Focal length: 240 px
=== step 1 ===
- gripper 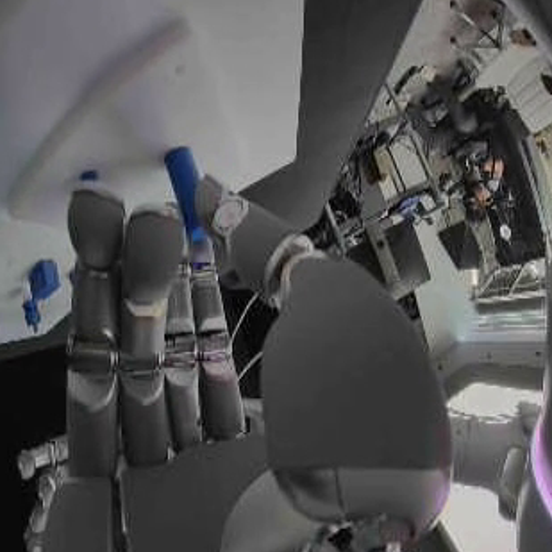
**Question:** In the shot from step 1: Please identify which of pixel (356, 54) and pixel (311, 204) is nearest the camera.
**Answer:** pixel (356, 54)

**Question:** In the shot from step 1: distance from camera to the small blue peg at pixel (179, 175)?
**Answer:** approx. 0.116 m

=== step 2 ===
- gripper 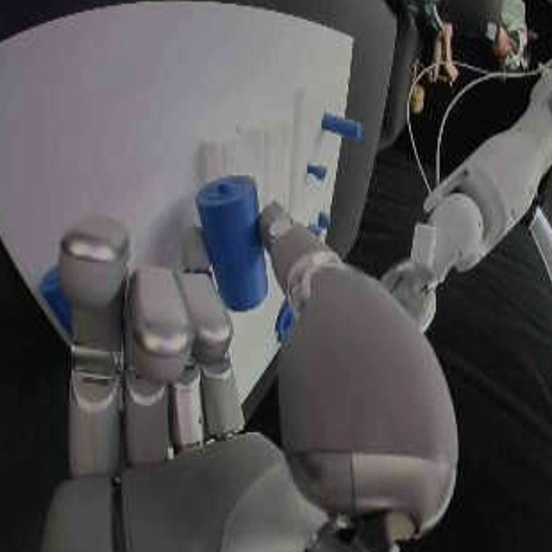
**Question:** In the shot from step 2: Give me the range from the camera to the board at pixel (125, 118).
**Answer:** approx. 0.087 m

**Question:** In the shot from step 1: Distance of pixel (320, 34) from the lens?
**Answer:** approx. 0.107 m

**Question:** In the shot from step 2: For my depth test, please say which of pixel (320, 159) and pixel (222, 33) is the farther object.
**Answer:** pixel (320, 159)

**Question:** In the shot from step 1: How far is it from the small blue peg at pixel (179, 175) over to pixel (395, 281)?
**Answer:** approx. 1.202 m

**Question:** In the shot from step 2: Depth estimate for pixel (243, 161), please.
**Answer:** approx. 0.157 m

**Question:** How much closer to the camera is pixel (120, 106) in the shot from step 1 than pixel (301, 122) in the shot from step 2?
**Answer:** 0.136 m

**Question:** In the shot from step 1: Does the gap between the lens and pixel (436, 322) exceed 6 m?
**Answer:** no

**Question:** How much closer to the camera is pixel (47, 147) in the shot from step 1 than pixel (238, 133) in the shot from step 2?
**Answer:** 0.082 m

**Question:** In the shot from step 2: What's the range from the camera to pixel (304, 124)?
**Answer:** approx. 0.220 m

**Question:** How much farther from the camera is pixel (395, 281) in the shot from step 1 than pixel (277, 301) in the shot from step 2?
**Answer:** 0.796 m

